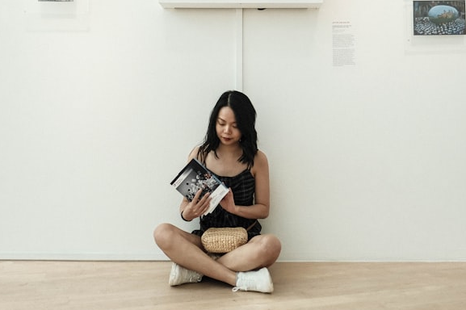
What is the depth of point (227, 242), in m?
2.45
